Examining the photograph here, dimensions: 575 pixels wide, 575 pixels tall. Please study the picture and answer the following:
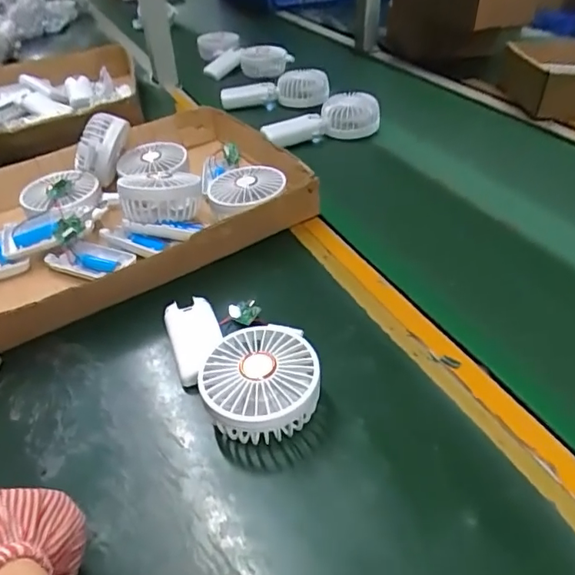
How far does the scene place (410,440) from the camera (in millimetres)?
364

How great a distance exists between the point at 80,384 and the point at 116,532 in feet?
0.455

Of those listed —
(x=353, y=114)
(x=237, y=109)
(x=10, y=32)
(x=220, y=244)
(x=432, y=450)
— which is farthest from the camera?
(x=10, y=32)

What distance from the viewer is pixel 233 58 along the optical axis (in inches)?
41.40

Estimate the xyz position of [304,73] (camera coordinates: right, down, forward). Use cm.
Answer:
(2.9, -37.7, 90.6)

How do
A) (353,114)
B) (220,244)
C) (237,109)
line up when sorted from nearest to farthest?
(220,244), (353,114), (237,109)

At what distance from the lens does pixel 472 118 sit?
2.762 ft

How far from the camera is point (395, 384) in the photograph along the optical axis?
0.400 metres

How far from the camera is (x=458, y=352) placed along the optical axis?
425mm

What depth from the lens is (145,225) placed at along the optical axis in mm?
547

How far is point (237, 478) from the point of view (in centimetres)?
35.8

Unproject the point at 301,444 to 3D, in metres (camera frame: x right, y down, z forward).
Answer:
(0.010, 0.115, 0.375)

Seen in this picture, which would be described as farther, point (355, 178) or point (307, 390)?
point (355, 178)

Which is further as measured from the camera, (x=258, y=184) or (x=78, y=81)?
(x=78, y=81)

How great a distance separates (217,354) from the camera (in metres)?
0.387

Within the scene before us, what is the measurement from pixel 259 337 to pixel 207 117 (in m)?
0.440

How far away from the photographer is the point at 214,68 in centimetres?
112.2

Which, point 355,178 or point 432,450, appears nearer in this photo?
point 432,450

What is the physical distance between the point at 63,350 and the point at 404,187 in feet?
1.721

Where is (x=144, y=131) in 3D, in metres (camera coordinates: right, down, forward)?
(-0.211, -0.231, 0.759)

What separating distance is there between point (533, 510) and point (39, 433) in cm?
35.1

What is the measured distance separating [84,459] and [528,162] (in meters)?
0.733

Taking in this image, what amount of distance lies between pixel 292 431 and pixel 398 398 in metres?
0.085
